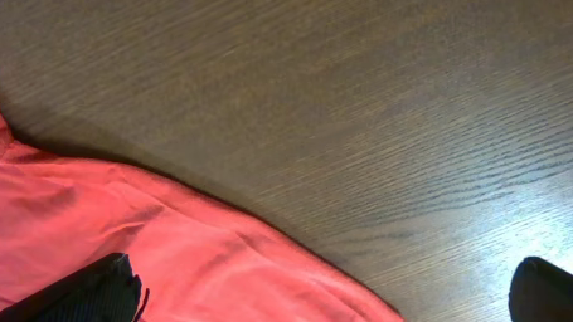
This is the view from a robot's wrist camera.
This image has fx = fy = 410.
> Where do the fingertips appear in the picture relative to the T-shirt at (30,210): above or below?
In the picture, the fingertips are below the T-shirt at (30,210).
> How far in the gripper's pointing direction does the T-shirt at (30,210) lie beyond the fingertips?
Something like 17.2cm.
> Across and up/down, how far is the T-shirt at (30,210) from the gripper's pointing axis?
It's 21.6cm left and 10.9cm down.
